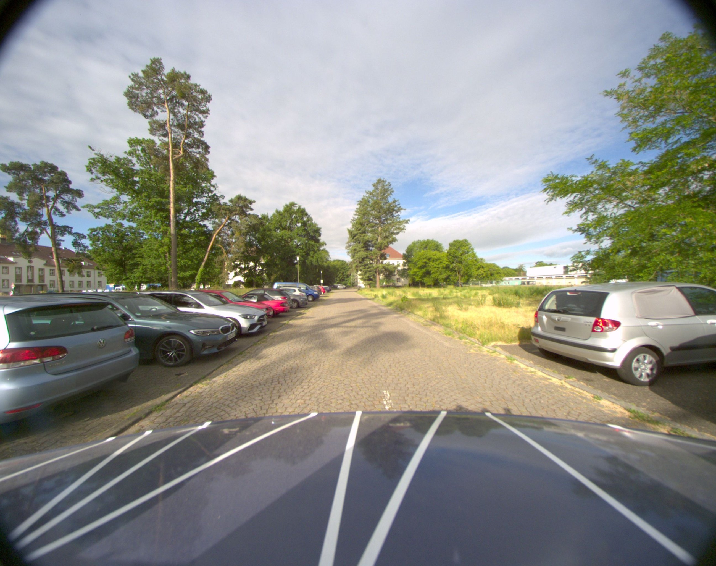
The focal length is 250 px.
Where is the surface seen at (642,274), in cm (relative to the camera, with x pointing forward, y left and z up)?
(678, -763, 30)

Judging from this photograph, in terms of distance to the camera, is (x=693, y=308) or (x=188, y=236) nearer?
(x=693, y=308)

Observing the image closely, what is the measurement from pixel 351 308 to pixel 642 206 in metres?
13.9

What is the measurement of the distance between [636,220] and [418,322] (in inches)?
284

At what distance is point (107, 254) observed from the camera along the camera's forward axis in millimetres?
60519

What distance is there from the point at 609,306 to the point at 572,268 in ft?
21.2

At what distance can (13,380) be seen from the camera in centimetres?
251

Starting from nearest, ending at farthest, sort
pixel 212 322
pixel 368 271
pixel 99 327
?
1. pixel 99 327
2. pixel 212 322
3. pixel 368 271

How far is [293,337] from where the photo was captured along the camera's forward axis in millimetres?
8277

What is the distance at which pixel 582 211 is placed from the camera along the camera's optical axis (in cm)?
800

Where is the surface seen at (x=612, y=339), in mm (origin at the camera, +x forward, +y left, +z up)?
(3637, -3660, -772)

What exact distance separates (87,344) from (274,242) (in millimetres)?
78968

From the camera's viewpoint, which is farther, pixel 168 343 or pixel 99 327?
pixel 168 343

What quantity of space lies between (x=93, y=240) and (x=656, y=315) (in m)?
81.6

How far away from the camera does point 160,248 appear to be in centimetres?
4330

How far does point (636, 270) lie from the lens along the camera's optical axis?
7.37m

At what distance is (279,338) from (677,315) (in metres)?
8.97

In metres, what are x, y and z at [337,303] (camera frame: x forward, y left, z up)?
(21.90, 1.95, -1.57)

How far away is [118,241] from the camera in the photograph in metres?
59.6

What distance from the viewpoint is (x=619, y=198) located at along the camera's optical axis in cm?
738

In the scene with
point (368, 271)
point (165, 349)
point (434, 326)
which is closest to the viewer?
point (165, 349)

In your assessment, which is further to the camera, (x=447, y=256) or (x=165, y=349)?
(x=447, y=256)

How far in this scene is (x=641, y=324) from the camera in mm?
3674
